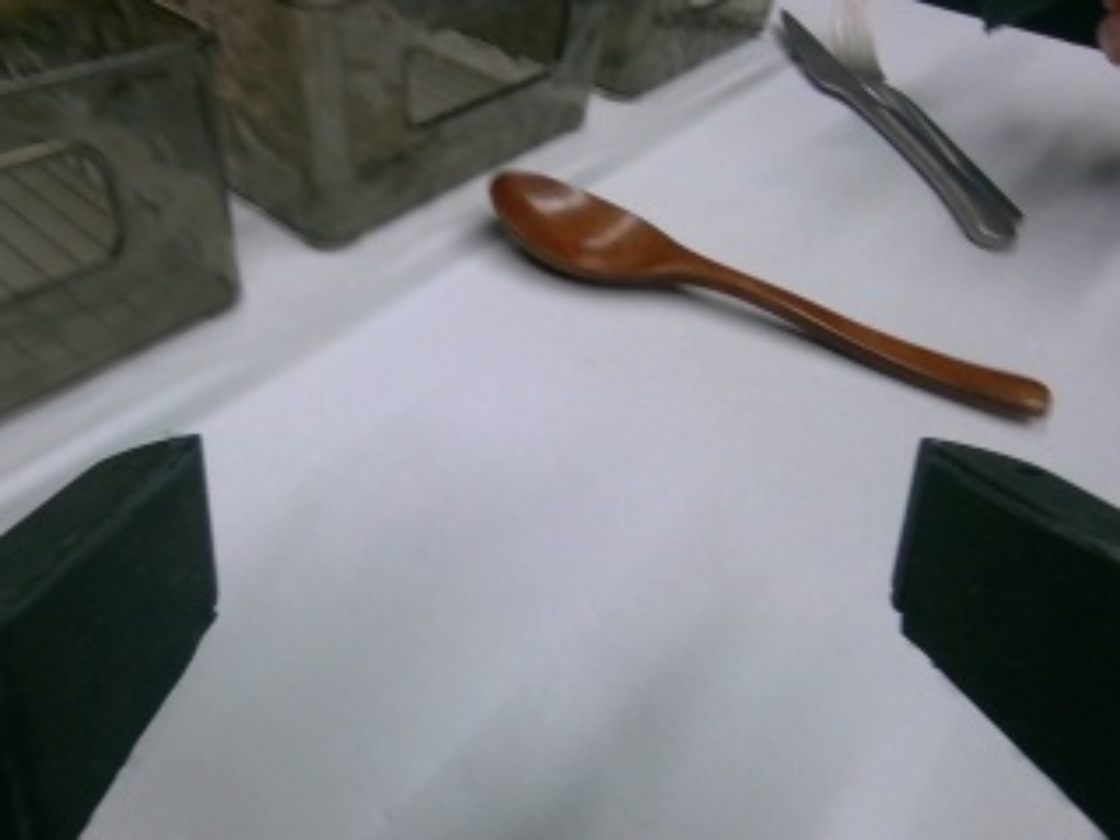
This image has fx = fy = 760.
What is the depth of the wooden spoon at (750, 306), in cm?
23.1
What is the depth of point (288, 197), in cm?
24.4
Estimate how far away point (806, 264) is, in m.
0.269
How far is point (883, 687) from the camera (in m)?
0.162
